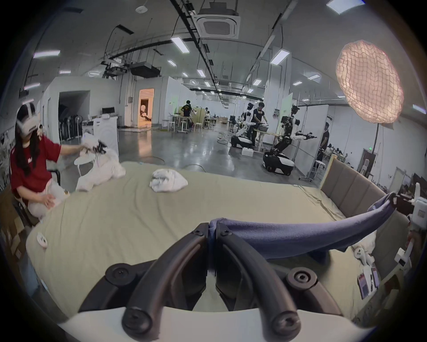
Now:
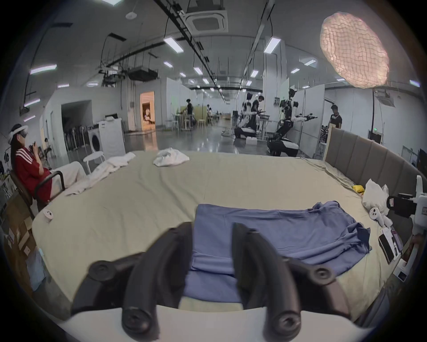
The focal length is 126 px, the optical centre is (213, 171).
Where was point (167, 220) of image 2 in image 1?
hidden
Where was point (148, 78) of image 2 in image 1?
[150, 75]
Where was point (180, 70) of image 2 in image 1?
[182, 69]
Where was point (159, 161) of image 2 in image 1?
[156, 184]
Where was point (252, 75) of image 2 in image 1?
[254, 84]
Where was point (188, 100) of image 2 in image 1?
[188, 102]
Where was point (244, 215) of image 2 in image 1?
hidden
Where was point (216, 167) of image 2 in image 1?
[216, 197]
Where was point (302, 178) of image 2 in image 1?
[298, 213]
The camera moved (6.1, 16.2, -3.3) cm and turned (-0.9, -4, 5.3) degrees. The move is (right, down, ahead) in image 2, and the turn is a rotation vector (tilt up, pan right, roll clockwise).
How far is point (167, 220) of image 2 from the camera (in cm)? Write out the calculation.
Same point in image 1: hidden, so can't triangulate
Depth by eye: about 36.5 cm
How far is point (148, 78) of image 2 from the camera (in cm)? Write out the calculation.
Same point in image 1: (150, 75)
Lens distortion: too large to triangulate
Depth by eye: about 491.8 cm
